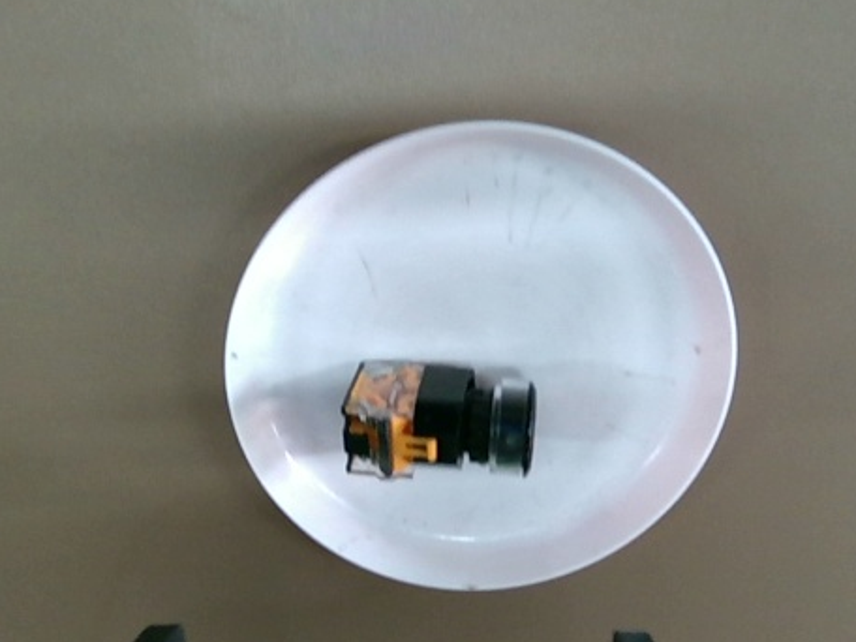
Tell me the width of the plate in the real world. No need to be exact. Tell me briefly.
Around 0.18 m, I'd say.

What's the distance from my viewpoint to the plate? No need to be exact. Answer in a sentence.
The depth is 0.26 m.

